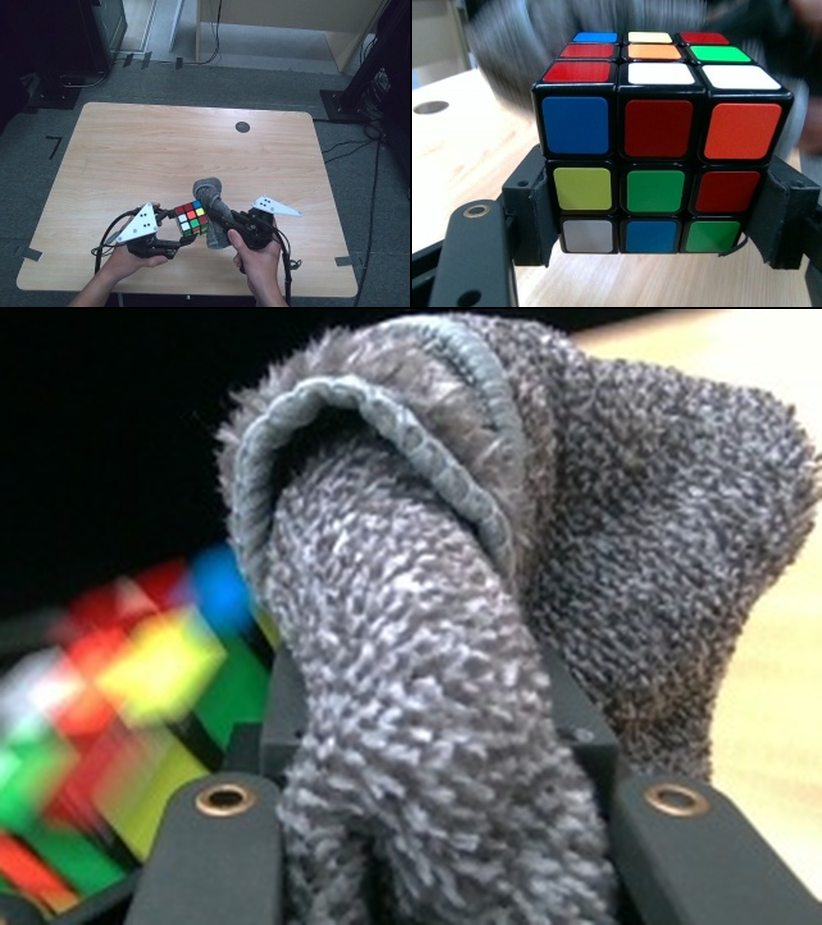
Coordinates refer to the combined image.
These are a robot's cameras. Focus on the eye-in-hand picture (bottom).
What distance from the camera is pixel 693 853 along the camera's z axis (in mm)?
66

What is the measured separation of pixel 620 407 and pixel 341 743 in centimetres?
6.8

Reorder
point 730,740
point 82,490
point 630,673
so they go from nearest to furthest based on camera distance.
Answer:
point 630,673, point 730,740, point 82,490

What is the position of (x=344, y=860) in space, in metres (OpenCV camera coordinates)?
(-0.006, 0.022, 0.065)

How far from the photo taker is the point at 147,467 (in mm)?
1066

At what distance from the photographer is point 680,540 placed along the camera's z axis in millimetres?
112

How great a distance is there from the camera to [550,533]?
0.347ft

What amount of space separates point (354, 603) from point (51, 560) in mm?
1061

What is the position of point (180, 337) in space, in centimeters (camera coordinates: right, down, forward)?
(-34.6, -42.0, 107.2)

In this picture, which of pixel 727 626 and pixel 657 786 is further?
pixel 727 626

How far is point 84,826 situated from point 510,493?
75mm

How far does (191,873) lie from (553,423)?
7.3cm

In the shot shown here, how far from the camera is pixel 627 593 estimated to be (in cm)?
11.0

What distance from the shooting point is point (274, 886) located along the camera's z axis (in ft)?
0.195

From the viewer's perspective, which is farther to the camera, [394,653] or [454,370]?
[454,370]

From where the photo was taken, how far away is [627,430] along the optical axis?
0.353 ft

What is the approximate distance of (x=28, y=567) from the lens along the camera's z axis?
983 millimetres
